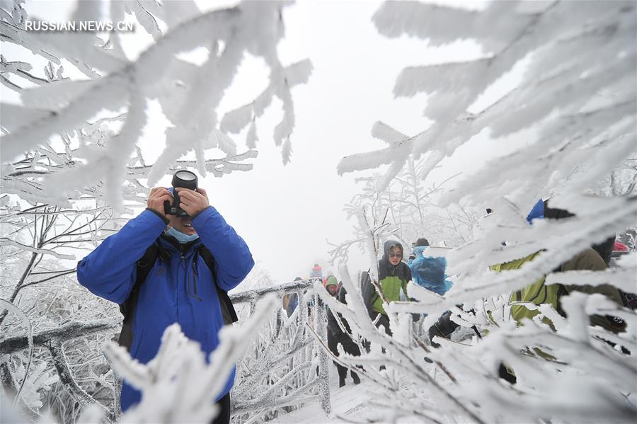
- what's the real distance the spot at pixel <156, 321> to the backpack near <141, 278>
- 17.2 cm.
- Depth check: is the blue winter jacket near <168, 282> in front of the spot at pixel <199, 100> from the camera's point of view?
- No.
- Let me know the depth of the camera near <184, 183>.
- 114.6 cm.
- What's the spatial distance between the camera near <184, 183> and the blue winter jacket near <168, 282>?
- 35.0 cm.
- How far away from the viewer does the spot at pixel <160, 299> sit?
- 109.8 cm.
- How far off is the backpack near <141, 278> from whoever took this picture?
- 114.5 cm.
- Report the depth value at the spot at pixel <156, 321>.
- 106.8 cm.
